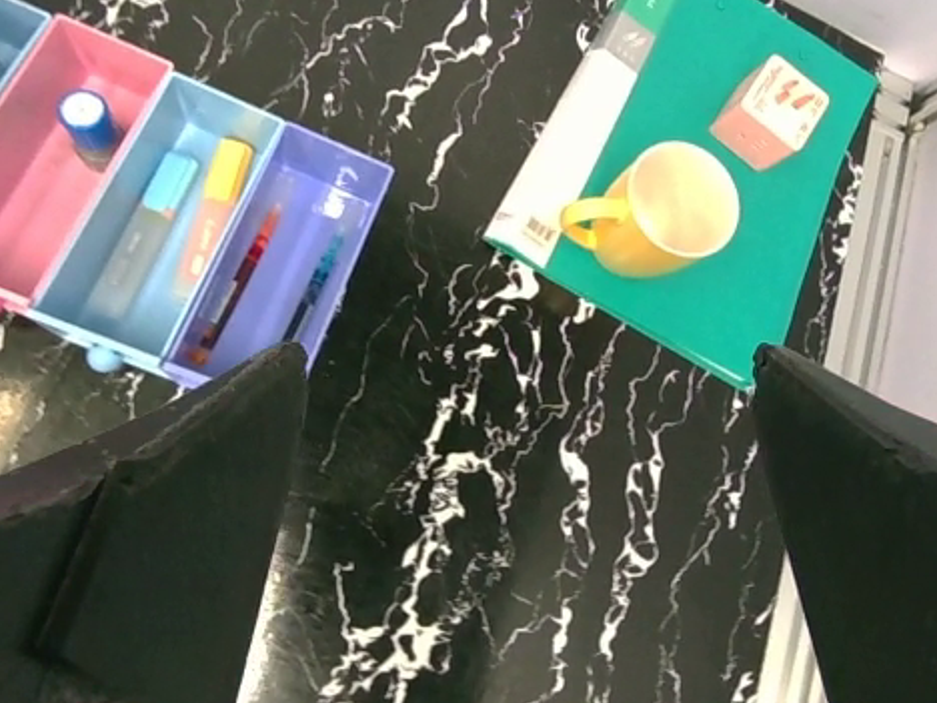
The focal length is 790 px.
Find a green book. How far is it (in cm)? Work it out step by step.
Pixel: (681, 37)
Edge pixels: (567, 89), (818, 233)
Size in pixels = √((818 − 567)² + (233 − 89)²) = 289 px
Physical size ≈ 24.5 cm
Distance from the camera = focal length × physical size ÷ size in pixels = 790 × 24.5 ÷ 289 = 67.0 cm
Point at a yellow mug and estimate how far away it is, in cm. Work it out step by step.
Pixel: (669, 213)
Edge pixels: (598, 259), (726, 170)
Size in pixels = √((726 − 598)² + (259 − 170)²) = 156 px
Physical size ≈ 11.1 cm
Distance from the camera = focal length × physical size ÷ size in pixels = 790 × 11.1 ÷ 156 = 56.2 cm
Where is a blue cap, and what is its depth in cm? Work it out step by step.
Pixel: (87, 117)
Edge pixels: (72, 90), (103, 151)
Size in pixels = √((103 − 72)² + (151 − 90)²) = 68 px
Physical size ≈ 4.0 cm
Distance from the camera = focal length × physical size ÷ size in pixels = 790 × 4.0 ÷ 68 = 46.5 cm
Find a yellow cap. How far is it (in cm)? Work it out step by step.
Pixel: (233, 157)
Edge pixels: (218, 199), (238, 140)
Size in pixels = √((238 − 218)² + (199 − 140)²) = 62 px
Physical size ≈ 4.2 cm
Distance from the camera = focal length × physical size ÷ size in pixels = 790 × 4.2 ÷ 62 = 53.5 cm
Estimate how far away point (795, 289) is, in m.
0.645
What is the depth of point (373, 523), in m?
0.510
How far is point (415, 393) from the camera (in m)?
0.541
